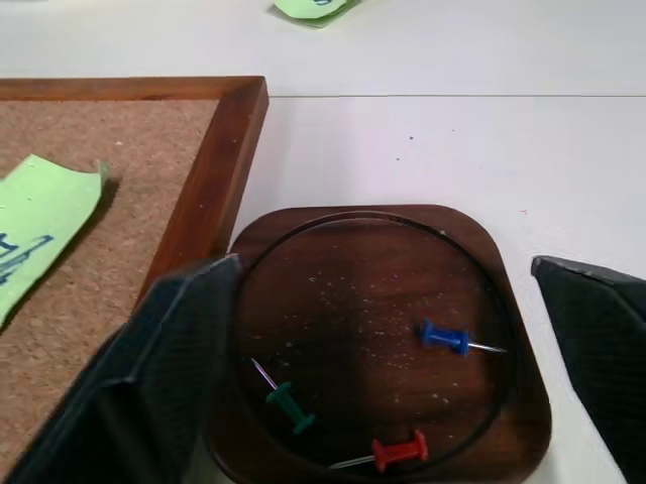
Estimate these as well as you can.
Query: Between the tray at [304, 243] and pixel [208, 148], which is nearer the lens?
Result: tray at [304, 243]
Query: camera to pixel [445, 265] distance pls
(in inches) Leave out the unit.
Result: 5.9
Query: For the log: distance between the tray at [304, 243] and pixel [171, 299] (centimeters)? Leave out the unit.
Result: 8.5
